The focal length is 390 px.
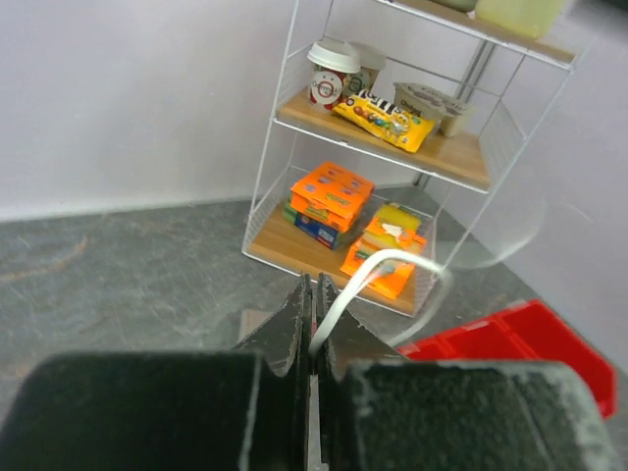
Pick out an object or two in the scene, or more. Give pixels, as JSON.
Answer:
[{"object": "white cable", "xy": [365, 269]}]

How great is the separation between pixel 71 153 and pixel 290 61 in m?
0.360

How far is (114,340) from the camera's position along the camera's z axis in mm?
464

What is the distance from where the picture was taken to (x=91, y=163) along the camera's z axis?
0.598m

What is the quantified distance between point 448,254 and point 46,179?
0.728 metres

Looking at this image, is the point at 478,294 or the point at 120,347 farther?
the point at 478,294

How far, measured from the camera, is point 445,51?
2.634 feet

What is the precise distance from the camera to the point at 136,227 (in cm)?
62.2

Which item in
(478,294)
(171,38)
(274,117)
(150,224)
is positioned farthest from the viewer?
(478,294)

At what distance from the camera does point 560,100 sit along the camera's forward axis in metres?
0.732

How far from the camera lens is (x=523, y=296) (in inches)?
29.61

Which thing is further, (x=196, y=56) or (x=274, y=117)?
(x=196, y=56)

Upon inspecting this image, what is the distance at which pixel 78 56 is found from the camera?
50.6 cm

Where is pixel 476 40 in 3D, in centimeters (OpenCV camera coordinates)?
(33.8, -42.3, 82.4)

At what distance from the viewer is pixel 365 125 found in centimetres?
50.9

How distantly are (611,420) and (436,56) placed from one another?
0.717 metres

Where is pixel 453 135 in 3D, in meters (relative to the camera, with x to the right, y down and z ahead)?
(0.206, -0.155, 0.591)

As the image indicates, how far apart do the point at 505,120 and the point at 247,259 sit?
1.437 feet
